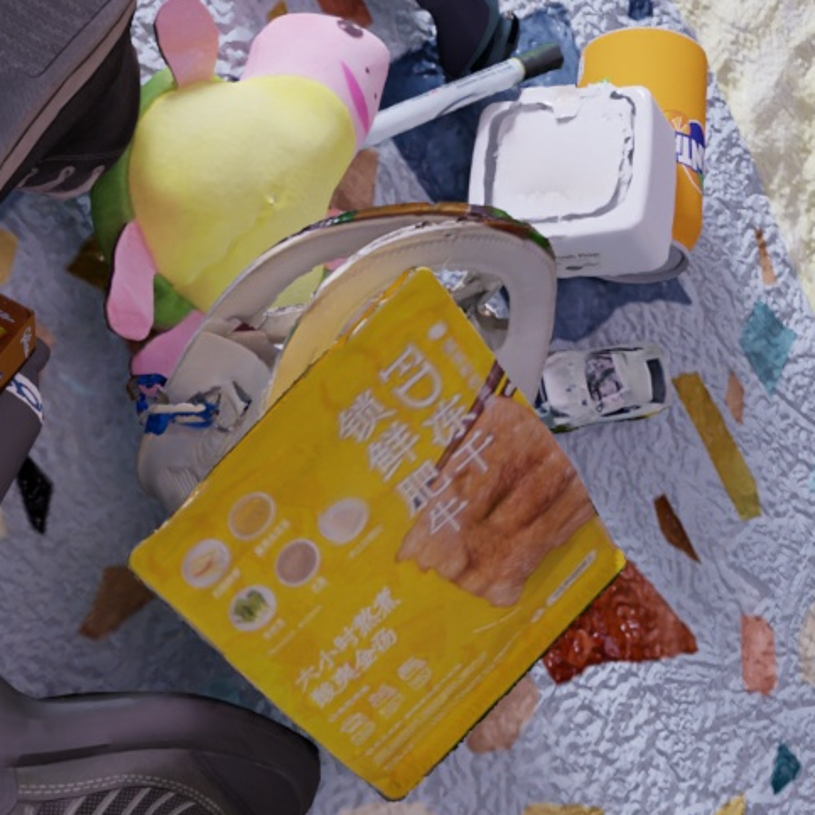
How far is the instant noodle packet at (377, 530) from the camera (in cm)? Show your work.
Endpoints: (255, 682), (532, 405)
Physical span: about 16.7 cm
Span in the image = sqrt((532 - 255)^2 + (682 - 405)^2) = 392 px
Focal length: about 1550 px
Depth = focal length * physical span / span in the image = 1550 * 16.7 / 392 = 66.0 cm
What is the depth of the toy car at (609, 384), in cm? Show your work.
Endpoints: (534, 403), (667, 378)
Physical span: about 8.0 cm
Span in the image = sqrt((667 - 534)^2 + (403 - 378)^2) = 135 px
Depth = focal length * physical span / span in the image = 1550 * 8.0 / 135 = 91.9 cm
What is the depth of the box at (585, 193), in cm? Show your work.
Endpoints: (468, 185), (675, 185)
Physical span: about 11.6 cm
Span in the image = 675 - 468 = 207 px
Depth = focal length * physical span / span in the image = 1550 * 11.6 / 207 = 86.9 cm
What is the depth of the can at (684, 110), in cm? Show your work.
Endpoints: (643, 26), (643, 283)
Physical span: about 15.5 cm
Span in the image = 283 - 26 = 257 px
Depth = focal length * physical span / span in the image = 1550 * 15.5 / 257 = 93.5 cm
